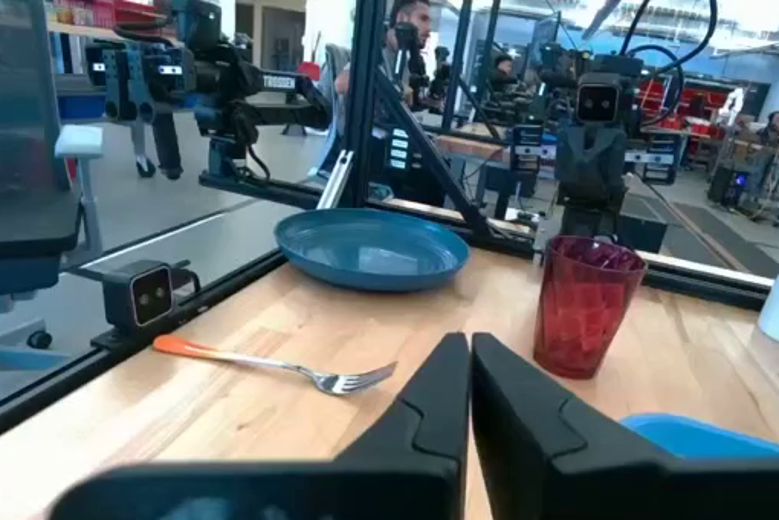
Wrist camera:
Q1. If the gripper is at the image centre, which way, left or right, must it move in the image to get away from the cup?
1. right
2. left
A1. 2

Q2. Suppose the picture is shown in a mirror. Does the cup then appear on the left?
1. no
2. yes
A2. 2

